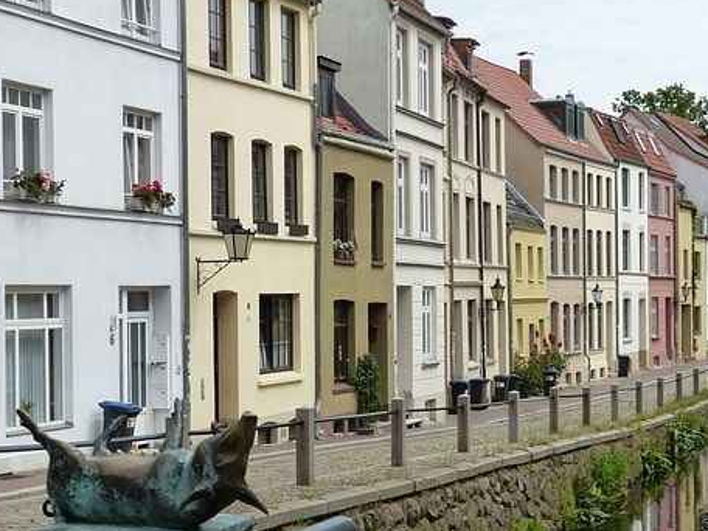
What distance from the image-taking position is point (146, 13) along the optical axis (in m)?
20.5

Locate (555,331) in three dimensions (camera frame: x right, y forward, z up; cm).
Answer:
(634, 4445, -208)

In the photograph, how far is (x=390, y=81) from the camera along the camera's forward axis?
29053 mm

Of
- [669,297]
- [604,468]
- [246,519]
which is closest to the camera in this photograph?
[246,519]

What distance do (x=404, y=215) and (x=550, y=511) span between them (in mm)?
11256

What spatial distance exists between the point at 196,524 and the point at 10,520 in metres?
9.56

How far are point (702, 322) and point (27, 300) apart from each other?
48.3 metres

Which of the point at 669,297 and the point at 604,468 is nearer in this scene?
the point at 604,468

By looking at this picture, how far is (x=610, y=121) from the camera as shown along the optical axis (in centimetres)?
5398

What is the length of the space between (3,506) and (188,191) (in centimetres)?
900

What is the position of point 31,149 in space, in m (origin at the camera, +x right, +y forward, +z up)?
(-4.07, 17.92, 1.46)

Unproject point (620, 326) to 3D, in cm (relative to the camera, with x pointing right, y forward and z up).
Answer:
(966, 5114, -223)

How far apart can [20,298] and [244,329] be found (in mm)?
5761

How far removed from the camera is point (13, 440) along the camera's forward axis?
675 inches

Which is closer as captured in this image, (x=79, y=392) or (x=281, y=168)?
(x=79, y=392)

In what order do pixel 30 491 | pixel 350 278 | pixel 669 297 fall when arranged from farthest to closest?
pixel 669 297 > pixel 350 278 > pixel 30 491

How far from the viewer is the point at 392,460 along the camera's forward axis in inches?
643

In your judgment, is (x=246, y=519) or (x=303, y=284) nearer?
(x=246, y=519)

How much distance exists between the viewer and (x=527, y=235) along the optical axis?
4150 centimetres

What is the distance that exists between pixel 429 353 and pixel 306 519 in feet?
64.1

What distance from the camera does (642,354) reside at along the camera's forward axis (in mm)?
53348

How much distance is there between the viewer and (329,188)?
2622 cm

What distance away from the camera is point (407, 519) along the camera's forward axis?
15.3m
